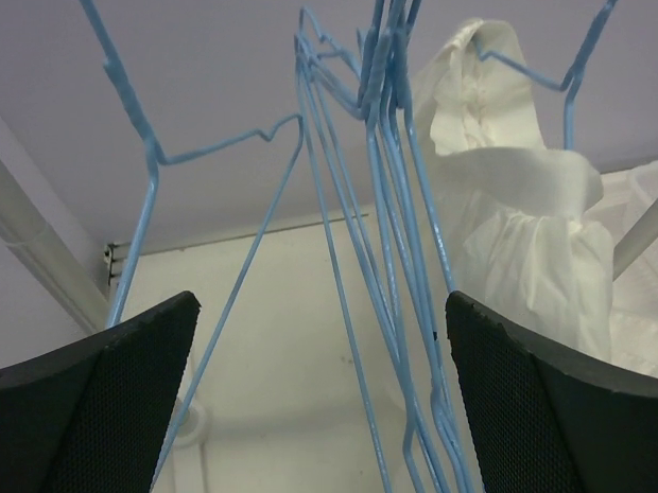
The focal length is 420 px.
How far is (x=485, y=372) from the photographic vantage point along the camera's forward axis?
106mm

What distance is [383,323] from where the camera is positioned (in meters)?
0.568

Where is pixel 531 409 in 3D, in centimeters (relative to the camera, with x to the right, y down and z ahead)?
(4.2, 3.4, 8.3)

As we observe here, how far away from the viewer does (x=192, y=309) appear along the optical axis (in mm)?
136

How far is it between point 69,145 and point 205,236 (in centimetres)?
23.0

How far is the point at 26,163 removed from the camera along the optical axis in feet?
1.731

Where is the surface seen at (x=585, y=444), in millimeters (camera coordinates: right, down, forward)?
(42, 33, 66)

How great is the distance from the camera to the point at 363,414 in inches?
20.17

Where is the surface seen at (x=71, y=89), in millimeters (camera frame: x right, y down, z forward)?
(-295, -180, 477)

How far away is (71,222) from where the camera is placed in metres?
0.614

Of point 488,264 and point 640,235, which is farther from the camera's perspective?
point 640,235

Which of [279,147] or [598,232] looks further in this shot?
[279,147]

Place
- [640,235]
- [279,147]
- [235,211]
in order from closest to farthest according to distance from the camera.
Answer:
[640,235], [279,147], [235,211]

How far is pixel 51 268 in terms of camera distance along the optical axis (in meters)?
0.226

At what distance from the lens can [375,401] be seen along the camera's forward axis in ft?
1.707

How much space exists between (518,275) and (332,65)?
1.319 ft

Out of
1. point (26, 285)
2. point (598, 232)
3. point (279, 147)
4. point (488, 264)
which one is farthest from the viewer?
point (279, 147)

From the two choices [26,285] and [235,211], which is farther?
[235,211]

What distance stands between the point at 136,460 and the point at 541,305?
0.561 feet

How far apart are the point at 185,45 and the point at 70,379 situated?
1.540 feet

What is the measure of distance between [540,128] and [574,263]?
0.581 meters

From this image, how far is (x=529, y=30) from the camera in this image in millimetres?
526
